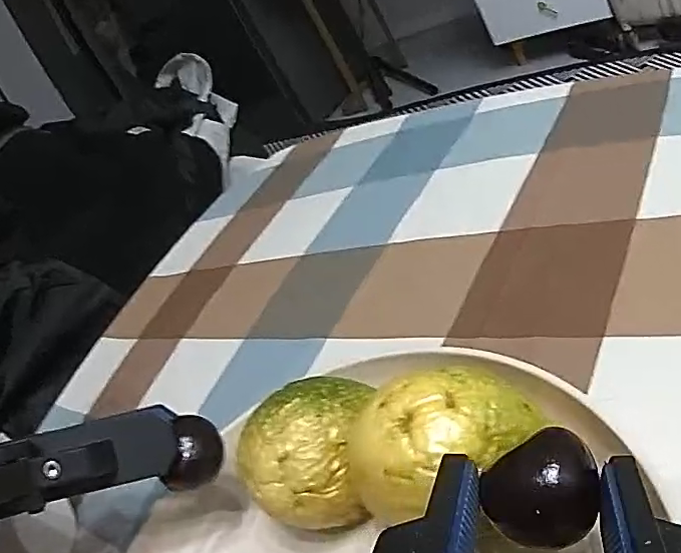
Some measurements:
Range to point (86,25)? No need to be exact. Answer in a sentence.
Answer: The z-distance from the camera to point (86,25) is 236cm.
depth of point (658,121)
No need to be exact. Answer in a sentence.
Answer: The estimated depth of point (658,121) from the camera is 27cm.
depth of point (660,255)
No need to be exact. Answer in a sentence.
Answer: Point (660,255) lies at roughly 20cm from the camera.
